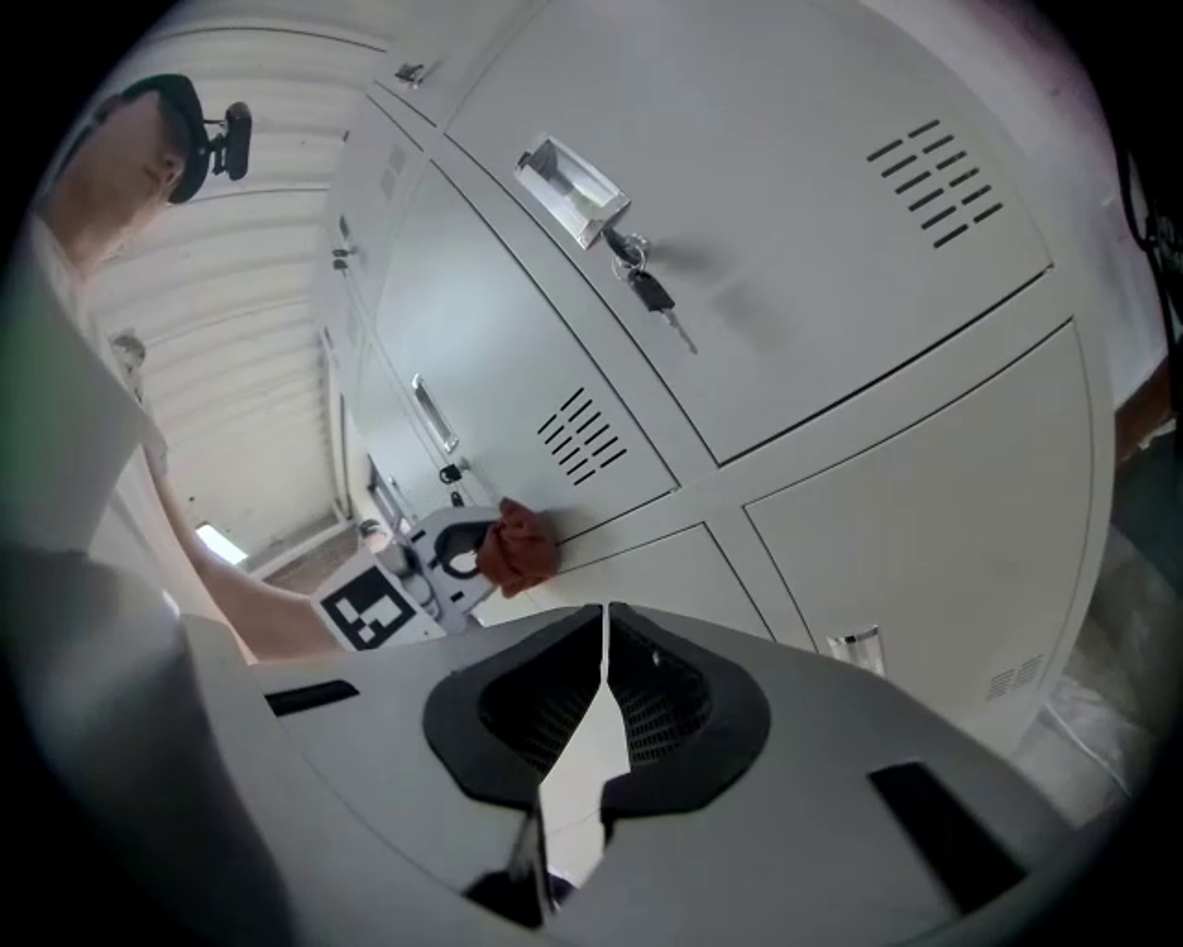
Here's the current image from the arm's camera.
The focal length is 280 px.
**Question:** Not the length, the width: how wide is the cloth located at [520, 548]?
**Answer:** 7.2 cm

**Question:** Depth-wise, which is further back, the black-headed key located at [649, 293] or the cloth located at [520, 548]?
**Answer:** the cloth

